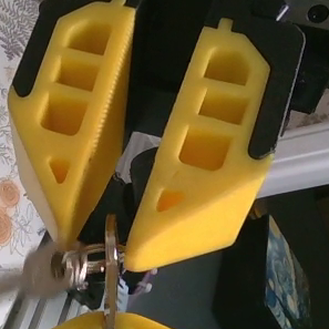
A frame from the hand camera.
Not the pixel distance, the real one: how far is the surface at (115, 91) from the box at (289, 280)?
a: 76.2 cm
b: 52.3 cm
-> a: 76.2 cm
How far back is the surface at (163, 20) relative to the surface at (259, 42), as seen by the camera?
a: 2.4 cm
b: 4.7 cm
-> a: 2.4 cm
Next: the surface at (258, 224) or the surface at (265, 264), which is closer to the camera?
a: the surface at (265, 264)
b: the surface at (258, 224)
-> a: the surface at (265, 264)
The surface at (258, 224) to the surface at (324, 148), how far?
a: 98.5 cm
b: 45.5 cm
c: 145.0 cm
d: 66.9 cm
-> b: 45.5 cm
Of the box at (289, 280) and the surface at (29, 9), which has the smaller depth?
a: the box at (289, 280)
b: the surface at (29, 9)
-> b: the surface at (29, 9)
depth from camera for the surface at (324, 148)
a: 78.8 cm
b: 41.5 cm
-> b: 41.5 cm
Estimate the camera's range to the surface at (115, 91).
a: 7.2 cm
b: 18.1 cm
c: 4.6 cm
d: 11.4 cm
-> d: 11.4 cm
